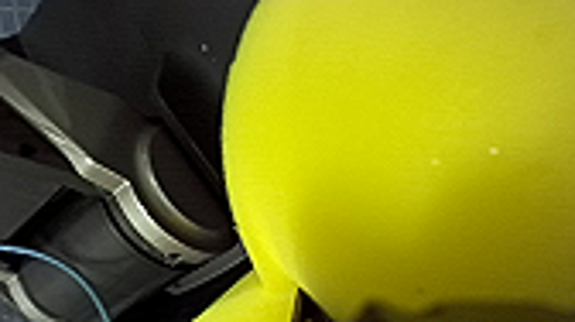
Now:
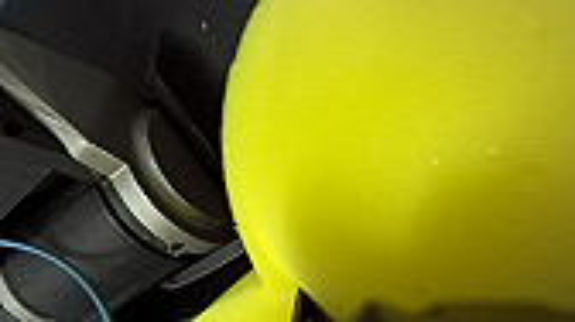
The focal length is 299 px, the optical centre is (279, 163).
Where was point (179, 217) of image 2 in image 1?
[176, 229]
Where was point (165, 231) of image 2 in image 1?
[162, 241]
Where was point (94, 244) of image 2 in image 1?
[99, 253]
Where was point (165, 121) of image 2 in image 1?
[166, 138]
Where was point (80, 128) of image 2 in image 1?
[86, 148]
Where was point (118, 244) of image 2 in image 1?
[120, 253]
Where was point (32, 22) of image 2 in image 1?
[50, 44]
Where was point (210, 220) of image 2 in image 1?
[206, 233]
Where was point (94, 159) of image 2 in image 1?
[99, 176]
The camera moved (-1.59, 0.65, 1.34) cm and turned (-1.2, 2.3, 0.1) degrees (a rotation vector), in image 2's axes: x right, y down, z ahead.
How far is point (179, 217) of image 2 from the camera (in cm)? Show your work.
Same point in image 1: (176, 229)
Lens distortion: small
With the camera's turn undone = (176, 229) rotated by (1.2, -2.3, -0.1) degrees = (163, 224)
Disparity in x = 163 − 179 = -16 px
Pixels from centre = 163 − 279 = -116 px
Depth = (focal length × move right − pixels from centre × move ahead) ÷ disparity = (299 × (-1.59) − (-116) × 1.34) ÷ (-16) = (-475.41 − (-155.44)) ÷ (-16) = -319.97 ÷ (-16) = 20.0 cm
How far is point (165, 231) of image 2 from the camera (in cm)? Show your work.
Same point in image 1: (162, 241)
Lens distortion: small
With the camera's turn undone = (162, 241) rotated by (1.2, -2.3, -0.1) degrees = (149, 236)
Disparity in x = 149 − 165 = -16 px
Pixels from centre = 149 − 279 = -130 px
Depth = (focal length × move right − pixels from centre × move ahead) ÷ disparity = (299 × (-1.59) − (-130) × 1.34) ÷ (-16) = (-475.41 − (-174.2)) ÷ (-16) = -301.21 ÷ (-16) = 18.8 cm
